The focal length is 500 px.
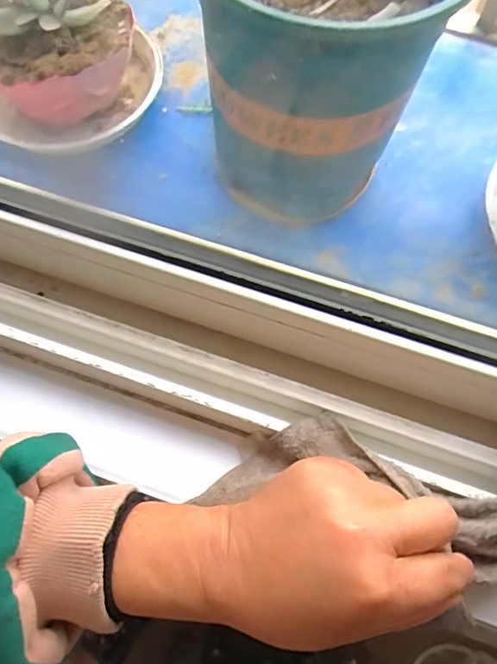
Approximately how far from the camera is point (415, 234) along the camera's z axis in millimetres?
406

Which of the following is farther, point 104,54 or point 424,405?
point 104,54

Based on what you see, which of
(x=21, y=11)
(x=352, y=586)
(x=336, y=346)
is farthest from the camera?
(x=21, y=11)

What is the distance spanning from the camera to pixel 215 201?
0.41 m

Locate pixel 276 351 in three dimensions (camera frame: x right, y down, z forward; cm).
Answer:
(1.9, 1.5, 34.8)

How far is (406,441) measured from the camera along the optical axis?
0.33 meters

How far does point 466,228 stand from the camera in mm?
407

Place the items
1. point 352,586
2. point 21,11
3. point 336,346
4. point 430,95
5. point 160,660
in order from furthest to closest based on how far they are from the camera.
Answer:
point 160,660
point 430,95
point 21,11
point 336,346
point 352,586

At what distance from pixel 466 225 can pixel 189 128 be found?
0.24 meters

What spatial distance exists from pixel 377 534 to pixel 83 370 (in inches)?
8.80

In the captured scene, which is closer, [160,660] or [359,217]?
[359,217]

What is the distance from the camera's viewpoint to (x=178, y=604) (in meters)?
0.24

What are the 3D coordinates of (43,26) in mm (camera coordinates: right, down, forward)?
(-147, -218, 374)

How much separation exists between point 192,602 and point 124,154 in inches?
13.15

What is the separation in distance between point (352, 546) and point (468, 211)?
307 millimetres

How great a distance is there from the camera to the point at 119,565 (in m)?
0.25

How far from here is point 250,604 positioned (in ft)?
0.75

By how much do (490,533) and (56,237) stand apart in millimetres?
305

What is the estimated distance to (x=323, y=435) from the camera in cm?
30.8

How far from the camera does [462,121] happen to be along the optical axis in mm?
470

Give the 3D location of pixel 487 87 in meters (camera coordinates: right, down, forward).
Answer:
(0.224, -0.226, 0.492)

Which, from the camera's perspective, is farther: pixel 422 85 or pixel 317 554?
pixel 422 85

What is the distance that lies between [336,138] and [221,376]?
0.550 ft
